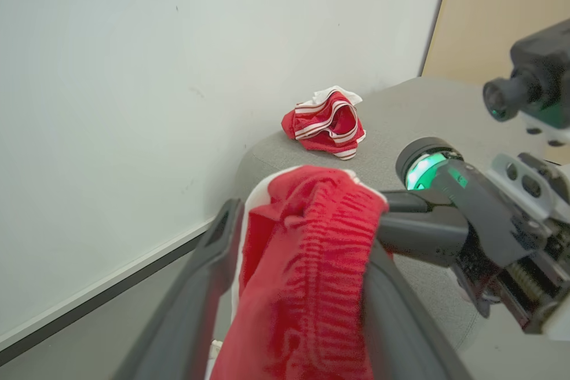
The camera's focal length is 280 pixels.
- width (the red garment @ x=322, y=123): 0.15 m
